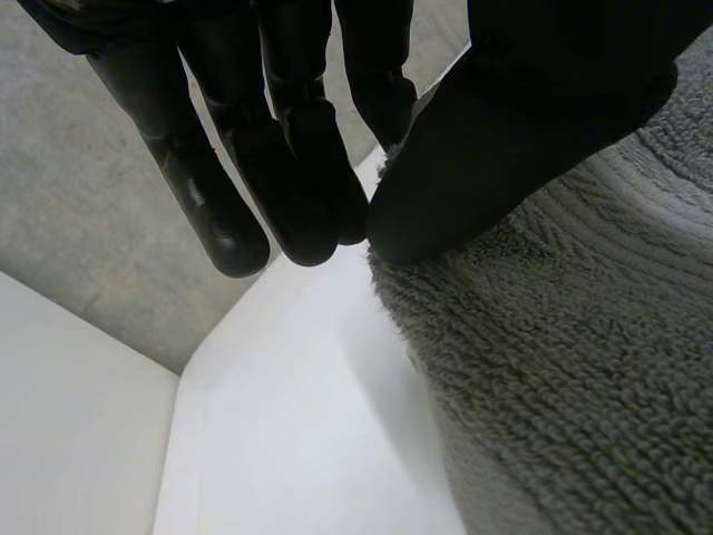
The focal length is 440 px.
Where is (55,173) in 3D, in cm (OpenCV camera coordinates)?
(-33.4, -10.8, 47.9)

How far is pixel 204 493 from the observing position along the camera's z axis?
0.32 m

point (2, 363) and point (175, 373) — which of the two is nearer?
point (2, 363)

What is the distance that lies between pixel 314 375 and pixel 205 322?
1.053 feet

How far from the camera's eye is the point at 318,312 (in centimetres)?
36.7

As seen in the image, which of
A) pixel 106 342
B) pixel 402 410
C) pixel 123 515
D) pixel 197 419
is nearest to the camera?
pixel 402 410

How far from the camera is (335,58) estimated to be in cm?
52.1

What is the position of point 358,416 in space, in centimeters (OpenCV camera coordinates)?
(0.0, 8.1, 24.5)

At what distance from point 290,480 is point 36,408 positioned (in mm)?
261

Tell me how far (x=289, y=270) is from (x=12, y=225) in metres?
0.31

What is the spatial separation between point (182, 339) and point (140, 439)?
17.2 cm

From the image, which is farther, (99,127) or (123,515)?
(99,127)

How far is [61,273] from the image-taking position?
51.3 centimetres

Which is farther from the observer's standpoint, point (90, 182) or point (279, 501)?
point (90, 182)

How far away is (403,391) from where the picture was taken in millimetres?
231

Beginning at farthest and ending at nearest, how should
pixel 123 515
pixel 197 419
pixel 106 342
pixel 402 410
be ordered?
pixel 106 342 → pixel 197 419 → pixel 123 515 → pixel 402 410

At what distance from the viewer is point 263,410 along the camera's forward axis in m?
0.33

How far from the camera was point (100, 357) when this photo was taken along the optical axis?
19.14 inches

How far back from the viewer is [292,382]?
0.33m

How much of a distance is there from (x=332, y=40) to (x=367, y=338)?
390mm

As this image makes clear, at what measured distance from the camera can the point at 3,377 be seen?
1.218 ft

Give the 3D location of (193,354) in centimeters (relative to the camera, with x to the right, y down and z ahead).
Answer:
(-21.9, 11.2, 58.2)

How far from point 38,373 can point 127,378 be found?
101 mm
